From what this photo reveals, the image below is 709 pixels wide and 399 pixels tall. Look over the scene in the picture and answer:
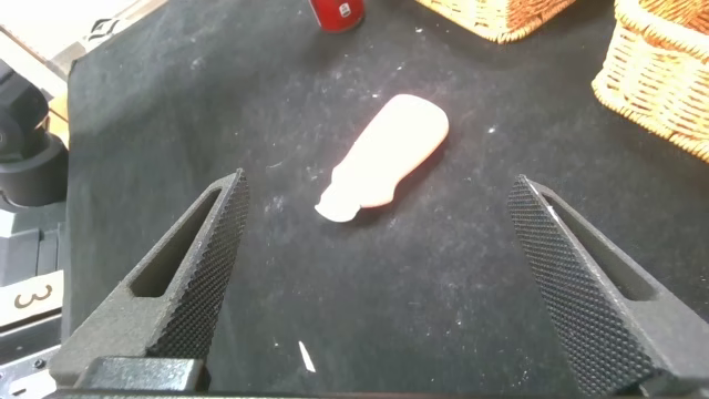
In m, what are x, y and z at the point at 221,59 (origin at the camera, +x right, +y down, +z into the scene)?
(-0.173, -0.190, 0.474)

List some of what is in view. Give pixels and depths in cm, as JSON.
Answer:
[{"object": "pink squeeze bottle", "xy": [393, 145], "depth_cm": 27.2}]

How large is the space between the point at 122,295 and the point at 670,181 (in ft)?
0.924

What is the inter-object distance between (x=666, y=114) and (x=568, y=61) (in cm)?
9.1

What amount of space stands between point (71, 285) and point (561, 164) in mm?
443

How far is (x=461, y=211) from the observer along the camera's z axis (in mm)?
250

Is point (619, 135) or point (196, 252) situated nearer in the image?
point (196, 252)

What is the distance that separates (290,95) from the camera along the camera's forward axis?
15.10 inches

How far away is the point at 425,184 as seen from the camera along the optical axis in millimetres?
271

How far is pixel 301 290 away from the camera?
25.9cm

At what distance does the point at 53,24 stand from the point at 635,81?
3.146 m

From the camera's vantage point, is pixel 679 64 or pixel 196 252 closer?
pixel 196 252

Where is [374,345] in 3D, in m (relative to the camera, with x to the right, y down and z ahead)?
(0.014, 0.088, 0.223)

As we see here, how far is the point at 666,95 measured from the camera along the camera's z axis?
0.700ft

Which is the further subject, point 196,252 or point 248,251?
point 248,251

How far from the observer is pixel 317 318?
0.803 feet

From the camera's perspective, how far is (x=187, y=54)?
20.10 inches

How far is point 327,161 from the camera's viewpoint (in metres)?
0.317
